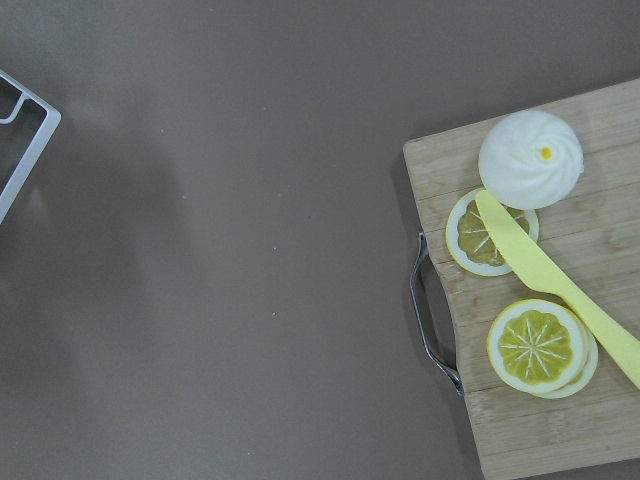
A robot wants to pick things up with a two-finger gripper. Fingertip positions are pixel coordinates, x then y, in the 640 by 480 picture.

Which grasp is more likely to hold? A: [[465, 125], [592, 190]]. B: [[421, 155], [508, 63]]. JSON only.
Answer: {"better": "A", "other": "misses"}

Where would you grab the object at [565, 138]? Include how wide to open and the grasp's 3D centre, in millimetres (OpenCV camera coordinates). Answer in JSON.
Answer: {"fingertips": [[498, 103], [549, 222]], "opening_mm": 82, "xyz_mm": [128, -50, 293]}

